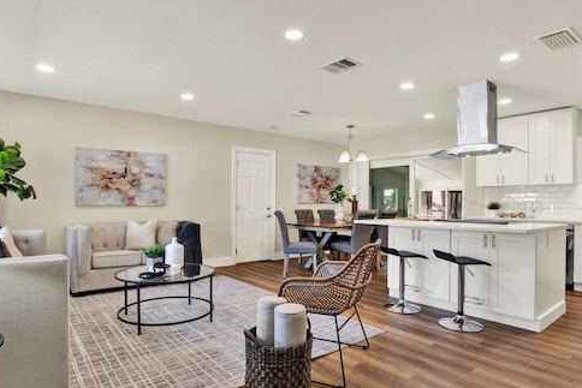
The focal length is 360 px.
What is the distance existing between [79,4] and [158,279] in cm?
215

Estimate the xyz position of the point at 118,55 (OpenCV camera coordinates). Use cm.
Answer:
(-161, -129, 345)

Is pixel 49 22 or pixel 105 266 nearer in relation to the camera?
pixel 49 22

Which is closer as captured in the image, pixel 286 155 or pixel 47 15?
pixel 47 15

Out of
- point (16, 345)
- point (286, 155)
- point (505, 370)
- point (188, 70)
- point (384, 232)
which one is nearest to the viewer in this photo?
point (16, 345)

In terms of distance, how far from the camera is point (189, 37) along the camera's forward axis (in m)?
3.09

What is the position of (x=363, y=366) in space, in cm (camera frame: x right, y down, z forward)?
(50, 119, 246)

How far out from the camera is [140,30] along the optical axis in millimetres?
2964

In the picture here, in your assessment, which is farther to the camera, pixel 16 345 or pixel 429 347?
pixel 429 347

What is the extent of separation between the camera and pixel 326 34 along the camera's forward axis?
2988 millimetres

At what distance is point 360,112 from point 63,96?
406cm

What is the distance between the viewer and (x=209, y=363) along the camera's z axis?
8.15ft

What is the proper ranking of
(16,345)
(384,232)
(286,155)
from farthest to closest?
(286,155)
(384,232)
(16,345)

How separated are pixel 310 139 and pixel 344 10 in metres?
5.17

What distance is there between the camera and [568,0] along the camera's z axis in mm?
2454

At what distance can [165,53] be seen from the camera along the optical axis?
3411 millimetres

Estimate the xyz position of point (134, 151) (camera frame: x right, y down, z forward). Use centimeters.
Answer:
(-233, -62, 545)

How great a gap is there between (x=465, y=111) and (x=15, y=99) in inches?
215

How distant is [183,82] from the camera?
420 cm

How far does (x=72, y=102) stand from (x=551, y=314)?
20.0 ft

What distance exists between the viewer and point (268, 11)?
266cm

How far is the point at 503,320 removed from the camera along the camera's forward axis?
3287 millimetres

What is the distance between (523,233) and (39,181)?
18.0ft
